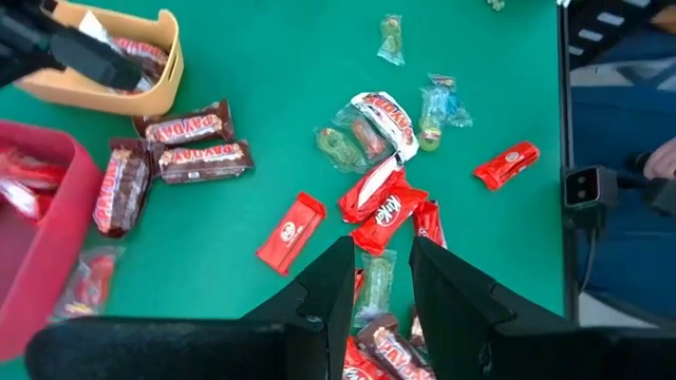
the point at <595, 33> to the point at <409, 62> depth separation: 8.7 inches
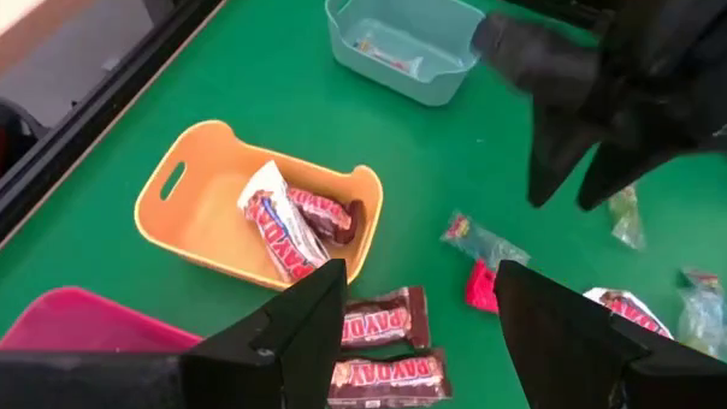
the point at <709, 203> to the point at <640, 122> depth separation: 7.0 inches
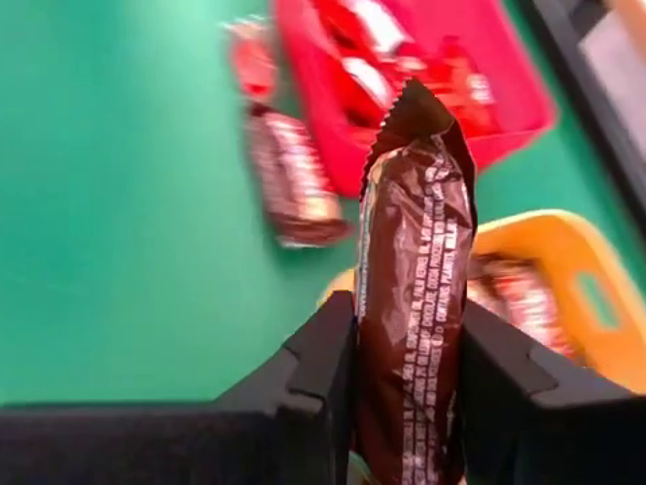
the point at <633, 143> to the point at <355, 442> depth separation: 9.0 inches
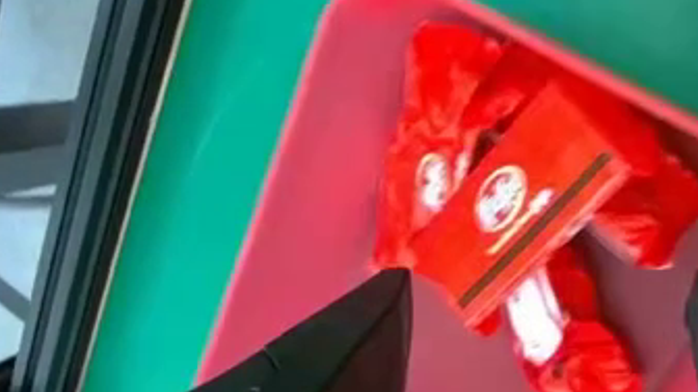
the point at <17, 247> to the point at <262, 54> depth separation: 62.0 inches
